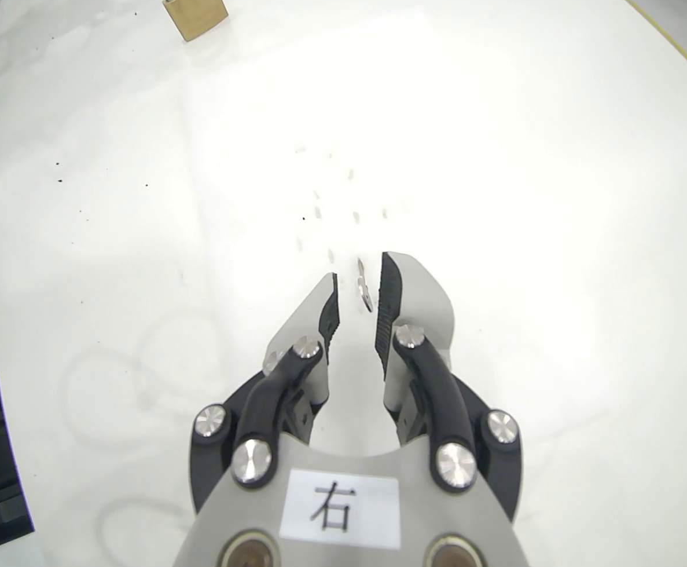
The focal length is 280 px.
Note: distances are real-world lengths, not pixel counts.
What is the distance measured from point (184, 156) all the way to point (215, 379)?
0.527ft

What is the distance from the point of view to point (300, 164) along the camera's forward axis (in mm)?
185

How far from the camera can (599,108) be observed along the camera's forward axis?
17.6 centimetres

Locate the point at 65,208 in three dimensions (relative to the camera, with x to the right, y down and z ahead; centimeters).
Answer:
(-21.9, -5.8, 20.0)

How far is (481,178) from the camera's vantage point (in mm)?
172

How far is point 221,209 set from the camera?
184 mm

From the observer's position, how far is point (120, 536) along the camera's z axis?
0.147 meters

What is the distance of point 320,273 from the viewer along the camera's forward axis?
0.167m

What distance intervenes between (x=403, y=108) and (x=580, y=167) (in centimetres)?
12.0

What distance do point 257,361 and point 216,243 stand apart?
0.267ft

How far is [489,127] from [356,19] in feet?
0.472

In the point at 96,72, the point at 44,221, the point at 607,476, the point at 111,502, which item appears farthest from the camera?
the point at 96,72

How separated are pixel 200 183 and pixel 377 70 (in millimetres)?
153

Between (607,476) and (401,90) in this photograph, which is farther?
(401,90)

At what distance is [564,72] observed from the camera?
0.184 metres

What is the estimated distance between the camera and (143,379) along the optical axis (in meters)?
0.165

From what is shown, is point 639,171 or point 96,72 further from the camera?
point 96,72

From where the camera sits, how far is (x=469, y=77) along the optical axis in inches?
7.44

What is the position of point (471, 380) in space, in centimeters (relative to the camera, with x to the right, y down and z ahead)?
(6.9, 5.2, 14.7)

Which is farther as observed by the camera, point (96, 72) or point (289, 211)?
point (96, 72)

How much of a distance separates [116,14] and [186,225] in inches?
11.25

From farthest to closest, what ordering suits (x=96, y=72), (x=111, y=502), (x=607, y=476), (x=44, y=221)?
1. (x=96, y=72)
2. (x=44, y=221)
3. (x=111, y=502)
4. (x=607, y=476)

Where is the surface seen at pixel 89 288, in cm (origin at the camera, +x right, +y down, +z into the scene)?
(-17.7, 0.4, 18.3)
